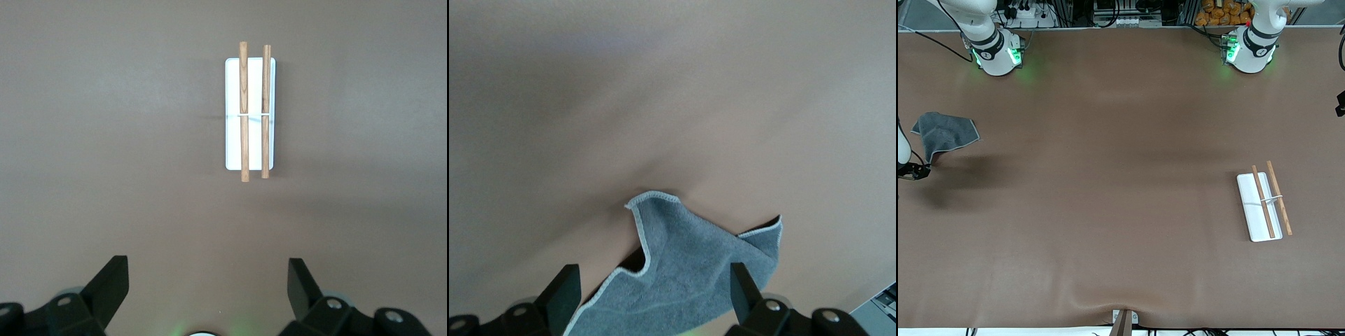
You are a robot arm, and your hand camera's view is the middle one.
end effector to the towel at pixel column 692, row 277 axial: 122 millimeters.
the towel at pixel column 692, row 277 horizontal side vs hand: Right.
